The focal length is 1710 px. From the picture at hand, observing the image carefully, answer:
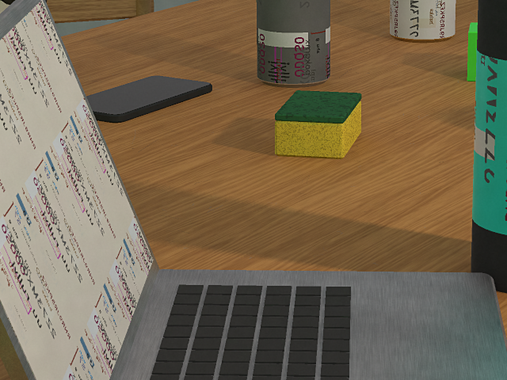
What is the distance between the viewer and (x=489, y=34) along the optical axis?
3.574 ft

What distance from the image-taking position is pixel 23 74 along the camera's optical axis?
0.98 m

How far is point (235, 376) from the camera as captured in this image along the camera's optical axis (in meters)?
0.96

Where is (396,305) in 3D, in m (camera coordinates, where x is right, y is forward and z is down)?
(0.089, 1.066, 0.072)

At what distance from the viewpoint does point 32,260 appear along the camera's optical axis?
0.87 metres

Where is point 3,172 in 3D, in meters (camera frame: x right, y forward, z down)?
(-0.129, 0.879, -0.009)

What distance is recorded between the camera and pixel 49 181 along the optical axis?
956 mm

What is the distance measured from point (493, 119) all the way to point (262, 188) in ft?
1.00

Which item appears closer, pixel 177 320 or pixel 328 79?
pixel 177 320

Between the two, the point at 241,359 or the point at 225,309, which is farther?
the point at 225,309

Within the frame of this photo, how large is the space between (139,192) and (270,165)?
13.1 cm

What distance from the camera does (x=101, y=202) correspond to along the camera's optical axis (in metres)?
1.05

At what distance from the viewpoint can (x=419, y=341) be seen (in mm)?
1008

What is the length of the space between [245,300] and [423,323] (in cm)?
11.6

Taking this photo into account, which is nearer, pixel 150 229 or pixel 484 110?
pixel 484 110

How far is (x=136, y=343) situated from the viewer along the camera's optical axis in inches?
39.75

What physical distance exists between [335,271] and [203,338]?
0.482 ft
